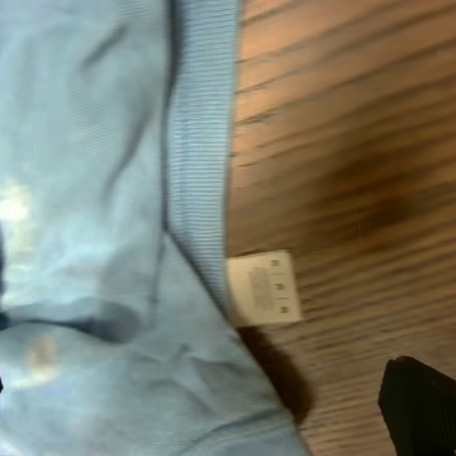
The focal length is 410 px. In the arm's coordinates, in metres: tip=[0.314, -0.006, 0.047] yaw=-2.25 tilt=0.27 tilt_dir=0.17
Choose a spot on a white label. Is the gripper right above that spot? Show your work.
White label: at (260, 272)
Going straight down, the gripper lands at: (221, 289)
Offset right in the image ≈ 0.013 m
Offset up in the image ≈ 0.006 m
Image right, in the arm's axes = (cos(yaw), sin(yaw)) = (cos(-2.25), sin(-2.25)) = (-0.628, -0.778)
Image up, in the arm's axes = (-sin(yaw), cos(yaw)) = (0.778, -0.628)
Move = offset right * image right + offset up * image up = 0.013 * (-0.628, -0.778) + 0.006 * (0.778, -0.628) = (-0.003, -0.014) m
Target = tip + move = (0.314, -0.006) + (-0.003, -0.014) = (0.311, -0.020) m
Length of the move = sqrt((-0.003)^2 + (-0.014)^2) = 0.014 m
Lined up (within 0.02 m)? 0.014 < 0.02, so yes
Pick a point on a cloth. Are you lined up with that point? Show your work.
Cloth: at (9, 145)
Going straight down, the gripper lands at: (221, 289)
Offset right in the image ≈ -0.069 m
Offset up in the image ≈ 0.049 m
Image right, in the arm's axes = (cos(yaw), sin(yaw)) = (cos(-2.25), sin(-2.25)) = (-0.628, -0.778)
Image up, in the arm's axes = (-sin(yaw), cos(yaw)) = (0.778, -0.628)
Move = offset right * image right + offset up * image up = -0.069 * (-0.628, -0.778) + 0.049 * (0.778, -0.628) = (0.081, 0.023) m
Target = tip + move = (0.314, -0.006) + (0.081, 0.023) = (0.395, 0.017) m
Length of the move = sqrt(0.081^2 + 0.023^2) = 0.084 m
Lined up (within 0.02 m)? 0.084 >= 0.02, so no
